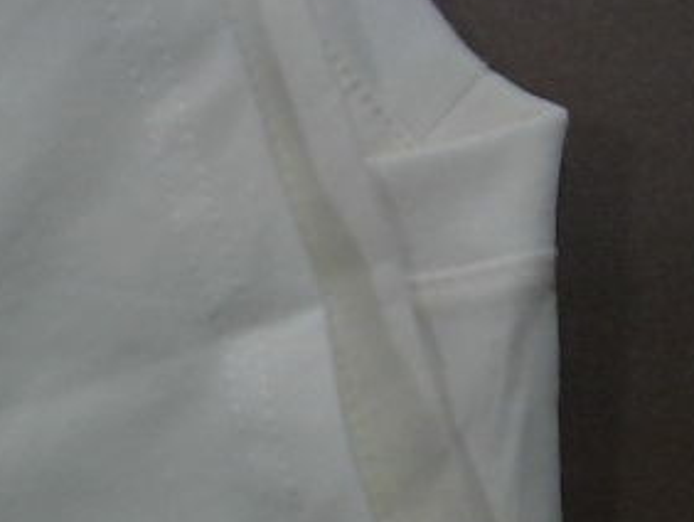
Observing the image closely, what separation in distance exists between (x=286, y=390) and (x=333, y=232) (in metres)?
0.027

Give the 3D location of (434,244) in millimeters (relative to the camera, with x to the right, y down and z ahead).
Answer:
(14, -3, 188)

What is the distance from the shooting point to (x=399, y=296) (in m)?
0.187

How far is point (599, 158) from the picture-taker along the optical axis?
18.6cm

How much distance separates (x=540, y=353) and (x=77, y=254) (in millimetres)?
79

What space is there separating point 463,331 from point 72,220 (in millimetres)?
68

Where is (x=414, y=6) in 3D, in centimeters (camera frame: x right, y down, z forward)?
(1.1, -4.2, 19.4)

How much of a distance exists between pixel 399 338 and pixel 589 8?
0.061 meters

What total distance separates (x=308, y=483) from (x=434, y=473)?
0.81 inches

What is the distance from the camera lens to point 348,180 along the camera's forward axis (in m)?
0.191

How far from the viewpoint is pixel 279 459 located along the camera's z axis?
0.608 ft

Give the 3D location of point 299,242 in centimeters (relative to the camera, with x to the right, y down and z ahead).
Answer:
(-0.8, -0.3, 18.9)

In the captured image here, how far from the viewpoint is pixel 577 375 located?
18.2 cm

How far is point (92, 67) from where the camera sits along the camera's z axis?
0.636 ft

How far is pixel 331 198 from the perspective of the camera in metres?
0.190

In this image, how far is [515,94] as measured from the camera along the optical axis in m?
0.190

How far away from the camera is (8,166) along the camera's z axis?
0.194 m

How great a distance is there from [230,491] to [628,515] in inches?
2.54
